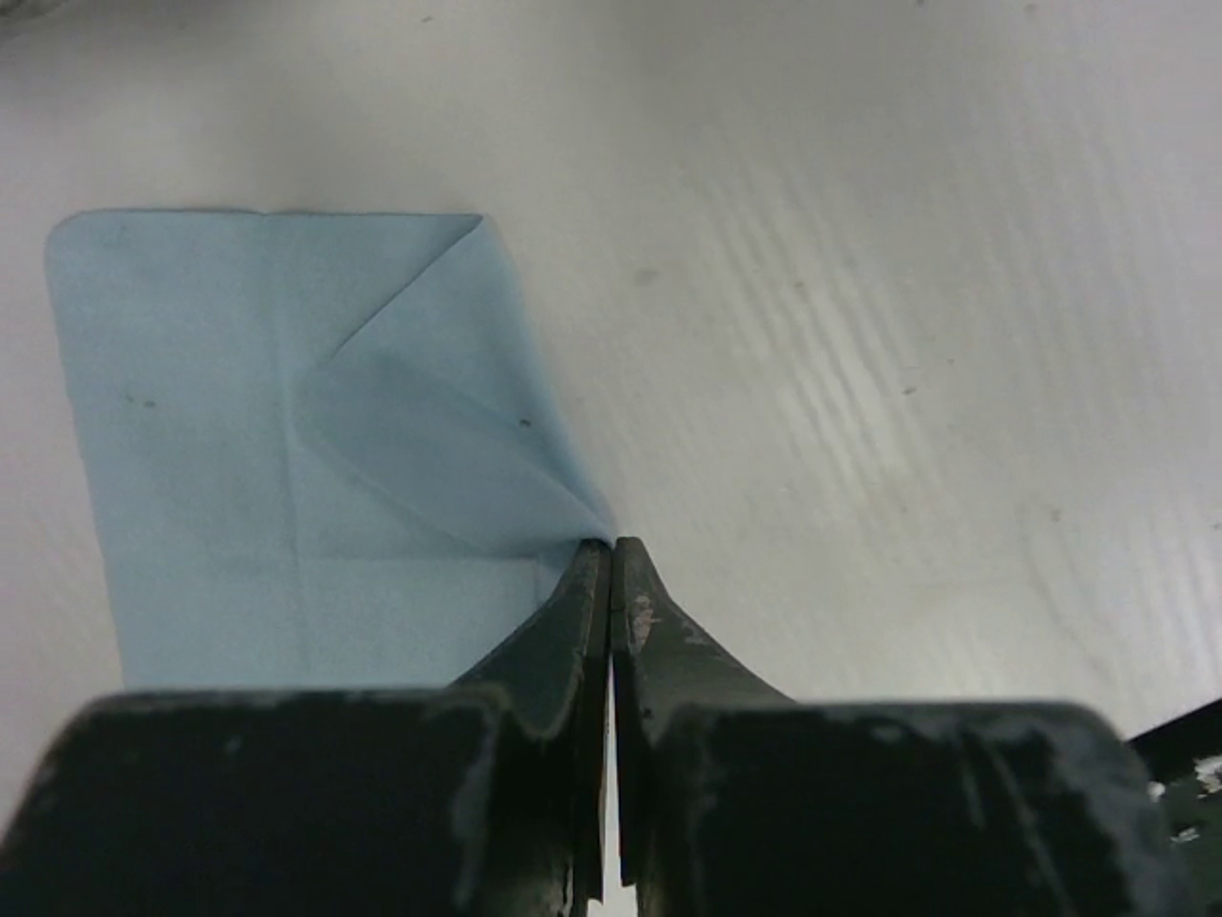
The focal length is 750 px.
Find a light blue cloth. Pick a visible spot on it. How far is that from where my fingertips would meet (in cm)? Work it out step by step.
Where the fingertips would meet: at (610, 553), depth ≈ 14.9 cm
Light blue cloth: at (340, 491), depth ≈ 15.2 cm
Forward = object depth − fingertip depth = 15.2 − 14.9 = 0.3 cm
Right of the fingertips ≈ -5.5 cm
Down from the fingertips ≈ -1.2 cm
Straight-line distance = √(forward² + right² + down²) = √(0.3² + (-5.5)² + (-1.2)²) = 5.6 cm
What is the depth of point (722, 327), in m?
0.15
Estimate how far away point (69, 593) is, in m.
0.15
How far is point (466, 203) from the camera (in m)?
0.14
